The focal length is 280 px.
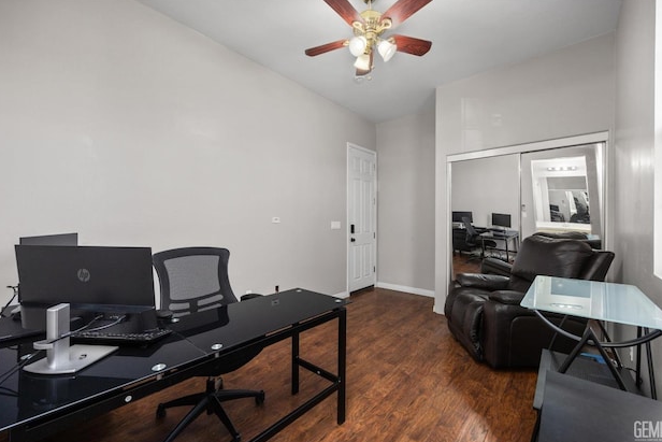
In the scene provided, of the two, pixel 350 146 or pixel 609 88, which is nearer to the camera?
pixel 609 88

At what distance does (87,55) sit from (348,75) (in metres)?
2.51

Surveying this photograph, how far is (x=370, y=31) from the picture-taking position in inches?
83.5

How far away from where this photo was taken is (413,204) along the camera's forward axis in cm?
475

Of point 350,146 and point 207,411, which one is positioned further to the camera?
point 350,146

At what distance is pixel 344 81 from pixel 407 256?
2.90 metres

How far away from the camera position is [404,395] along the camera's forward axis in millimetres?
2041

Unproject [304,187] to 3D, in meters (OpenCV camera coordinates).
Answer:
(-0.36, -0.45, 3.86)

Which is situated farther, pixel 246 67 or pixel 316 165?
pixel 316 165

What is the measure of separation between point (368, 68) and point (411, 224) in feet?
9.73

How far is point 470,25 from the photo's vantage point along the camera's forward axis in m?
2.55

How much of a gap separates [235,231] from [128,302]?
1984 mm

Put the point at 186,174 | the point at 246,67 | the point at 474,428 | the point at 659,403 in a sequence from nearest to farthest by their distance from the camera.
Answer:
the point at 659,403
the point at 474,428
the point at 186,174
the point at 246,67

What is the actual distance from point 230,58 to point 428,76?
7.54 ft

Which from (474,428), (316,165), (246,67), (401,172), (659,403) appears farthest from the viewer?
(401,172)

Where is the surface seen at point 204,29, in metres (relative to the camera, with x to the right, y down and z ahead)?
(-1.18, -1.79, 2.67)

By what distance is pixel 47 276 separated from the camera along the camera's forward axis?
1082 millimetres

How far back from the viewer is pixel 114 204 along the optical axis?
7.29 ft

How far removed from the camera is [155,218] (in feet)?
8.03

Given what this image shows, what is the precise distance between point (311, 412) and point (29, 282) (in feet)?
5.38

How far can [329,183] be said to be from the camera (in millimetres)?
4243

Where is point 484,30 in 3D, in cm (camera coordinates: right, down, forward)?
(141, -176, 263)

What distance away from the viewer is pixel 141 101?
2358 mm
